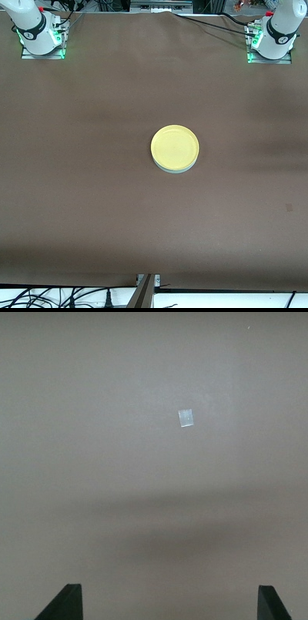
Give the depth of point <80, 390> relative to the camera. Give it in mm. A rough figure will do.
Measured from the camera, point <80, 390> is 561 millimeters away.
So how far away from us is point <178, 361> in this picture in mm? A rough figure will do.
Point <178, 361> appears at a camera distance of 541 millimeters.
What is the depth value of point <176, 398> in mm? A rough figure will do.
The camera is separated from point <176, 398> by 547 millimeters.
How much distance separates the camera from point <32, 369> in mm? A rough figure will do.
From the viewpoint of this photo, point <32, 369> is 566 millimeters away.
